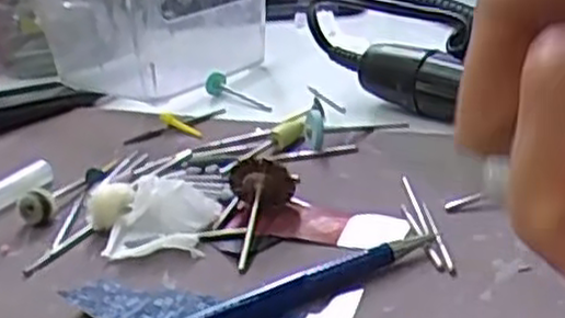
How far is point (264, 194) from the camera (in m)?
0.270
